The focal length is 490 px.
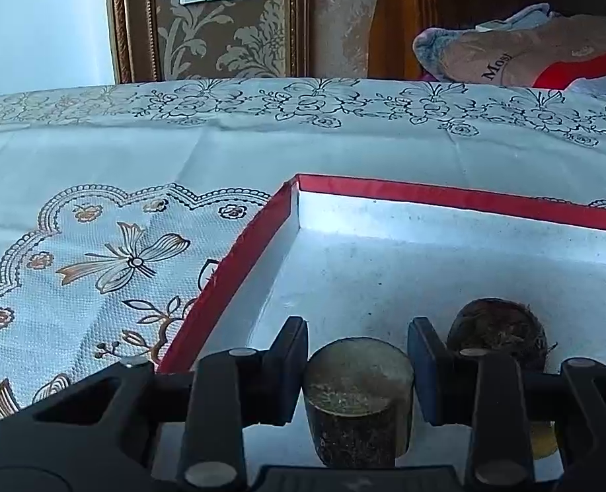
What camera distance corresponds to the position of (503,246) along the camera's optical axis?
259 millimetres

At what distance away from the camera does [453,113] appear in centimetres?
44.6

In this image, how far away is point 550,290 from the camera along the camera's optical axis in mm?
233

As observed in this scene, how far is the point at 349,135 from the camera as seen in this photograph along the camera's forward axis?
396mm

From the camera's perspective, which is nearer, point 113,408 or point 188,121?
point 113,408

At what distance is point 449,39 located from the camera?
3.380 ft

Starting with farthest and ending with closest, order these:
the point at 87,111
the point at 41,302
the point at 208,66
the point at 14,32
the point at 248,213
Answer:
the point at 208,66 > the point at 14,32 > the point at 87,111 > the point at 248,213 > the point at 41,302

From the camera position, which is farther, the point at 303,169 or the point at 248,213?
the point at 303,169

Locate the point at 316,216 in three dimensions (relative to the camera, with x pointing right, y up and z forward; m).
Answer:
(0.008, 0.017, 0.277)

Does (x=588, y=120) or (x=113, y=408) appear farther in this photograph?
(x=588, y=120)

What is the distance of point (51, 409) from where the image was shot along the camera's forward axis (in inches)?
3.13

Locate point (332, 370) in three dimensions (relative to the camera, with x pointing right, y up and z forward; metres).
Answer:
(0.007, -0.034, 0.132)

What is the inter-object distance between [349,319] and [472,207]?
93 mm

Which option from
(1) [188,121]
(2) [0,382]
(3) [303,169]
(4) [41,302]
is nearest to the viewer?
(2) [0,382]

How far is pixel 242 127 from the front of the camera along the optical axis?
417 millimetres

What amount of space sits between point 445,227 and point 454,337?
0.089 meters

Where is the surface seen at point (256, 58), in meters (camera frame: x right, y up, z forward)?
(-0.096, 0.363, 0.916)

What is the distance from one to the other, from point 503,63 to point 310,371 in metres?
0.960

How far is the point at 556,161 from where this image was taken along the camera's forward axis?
0.360m

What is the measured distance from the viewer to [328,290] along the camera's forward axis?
243 millimetres

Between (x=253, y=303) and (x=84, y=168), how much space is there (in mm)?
218

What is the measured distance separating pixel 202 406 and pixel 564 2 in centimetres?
195.3

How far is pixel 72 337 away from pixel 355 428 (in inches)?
6.07
